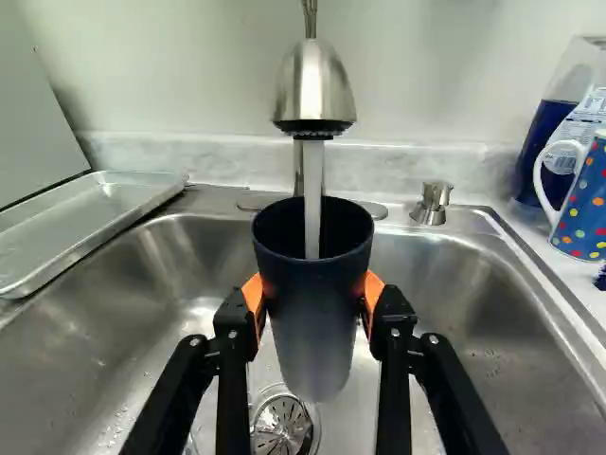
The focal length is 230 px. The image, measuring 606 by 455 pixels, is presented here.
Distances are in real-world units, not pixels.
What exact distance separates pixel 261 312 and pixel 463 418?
116 mm

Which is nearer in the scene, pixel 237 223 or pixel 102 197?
pixel 237 223

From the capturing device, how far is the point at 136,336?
1.156 ft

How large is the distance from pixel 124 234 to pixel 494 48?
1.959ft

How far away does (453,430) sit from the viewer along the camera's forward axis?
8.8 centimetres

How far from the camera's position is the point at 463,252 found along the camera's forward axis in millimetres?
305

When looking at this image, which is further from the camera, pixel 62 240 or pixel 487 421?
pixel 62 240

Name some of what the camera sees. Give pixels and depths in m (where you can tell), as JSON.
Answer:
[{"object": "faucet", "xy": [315, 85], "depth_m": 0.121}, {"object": "cup", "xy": [315, 327]}, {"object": "sink", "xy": [105, 332], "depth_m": 0.304}, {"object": "drain", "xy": [282, 426], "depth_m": 0.319}]

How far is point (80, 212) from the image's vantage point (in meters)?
0.38

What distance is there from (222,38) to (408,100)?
0.32m

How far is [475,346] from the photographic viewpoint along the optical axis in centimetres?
30.2

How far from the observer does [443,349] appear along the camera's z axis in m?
0.11

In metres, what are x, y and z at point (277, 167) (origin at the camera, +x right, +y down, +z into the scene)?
(-0.068, -0.134, 0.434)

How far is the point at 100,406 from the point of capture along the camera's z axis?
297mm

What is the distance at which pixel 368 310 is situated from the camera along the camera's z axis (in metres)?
0.14

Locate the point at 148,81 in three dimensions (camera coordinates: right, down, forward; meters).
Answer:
(-0.305, -0.288, 0.407)

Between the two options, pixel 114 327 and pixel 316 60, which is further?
pixel 114 327

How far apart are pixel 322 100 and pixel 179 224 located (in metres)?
0.35
